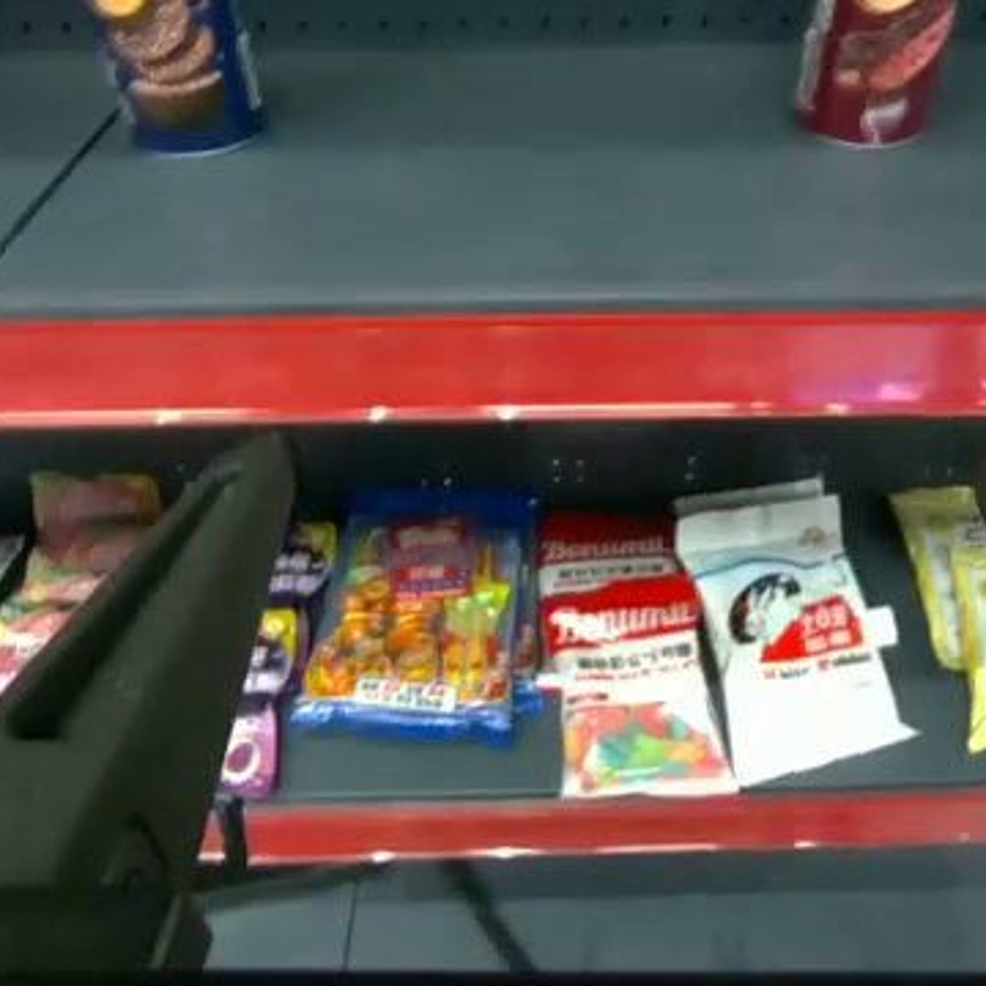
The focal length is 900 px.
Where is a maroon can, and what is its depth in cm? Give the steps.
Location: (877, 91)
Edge pixels: (801, 73), (938, 73)
Span in pixels = 938 - 801 = 137 px
Actual span ~ 6.2 cm
Depth = focal length * actual span / span in pixels = 900 * 6.2 / 137 = 40.7 cm
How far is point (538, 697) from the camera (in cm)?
66.5
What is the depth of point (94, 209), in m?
0.39
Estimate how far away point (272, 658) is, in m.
0.68
